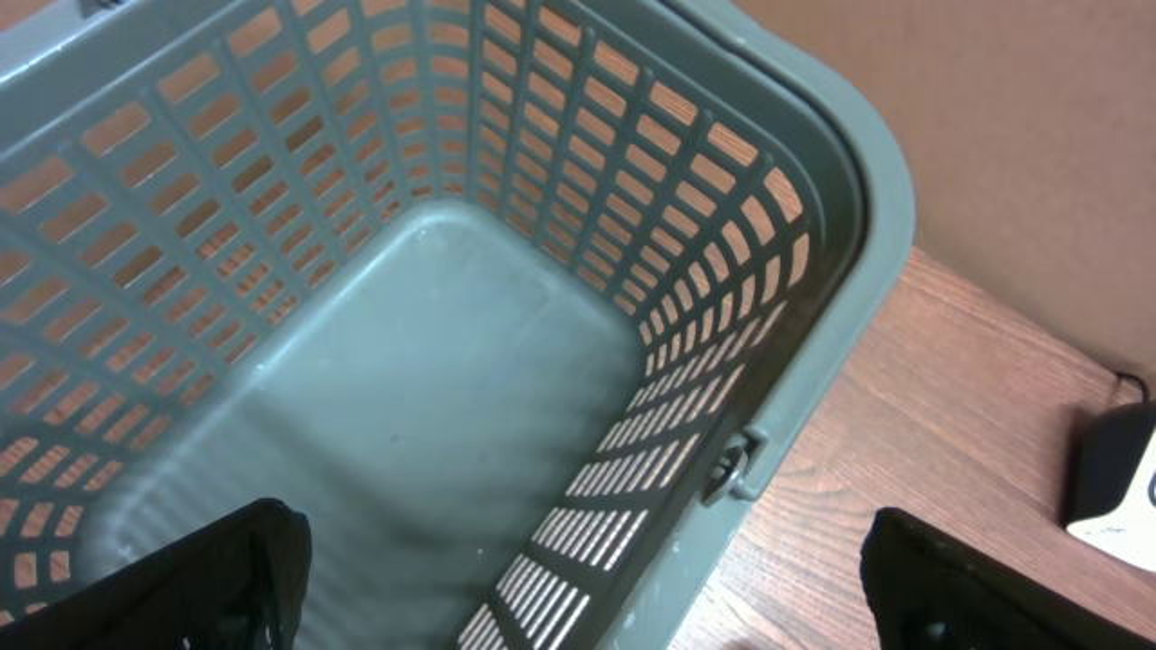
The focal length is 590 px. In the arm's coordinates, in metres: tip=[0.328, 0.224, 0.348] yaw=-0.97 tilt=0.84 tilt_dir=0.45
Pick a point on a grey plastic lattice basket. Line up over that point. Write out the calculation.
Grey plastic lattice basket: at (456, 253)
Going straight down, the gripper lands at: (497, 547)
Error right in the picture ≈ -0.046 m
Error up in the picture ≈ 0.219 m
Picture right, in the arm's axes = (cos(yaw), sin(yaw)) = (cos(-0.97), sin(-0.97)) = (0.565, -0.825)
Picture up, in the arm's axes = (-sin(yaw), cos(yaw)) = (0.825, 0.565)
Move = error right × picture right + error up × picture up = -0.046 × (0.565, -0.825) + 0.219 × (0.825, 0.565) = (0.155, 0.162) m
New position = tip + move = (0.328, 0.224) + (0.155, 0.162) = (0.483, 0.386) m
Distance to move = √(0.155² + 0.162²) = 0.224 m
Lined up before moving (within 0.02 m)? 0.224 ≥ 0.02, so no
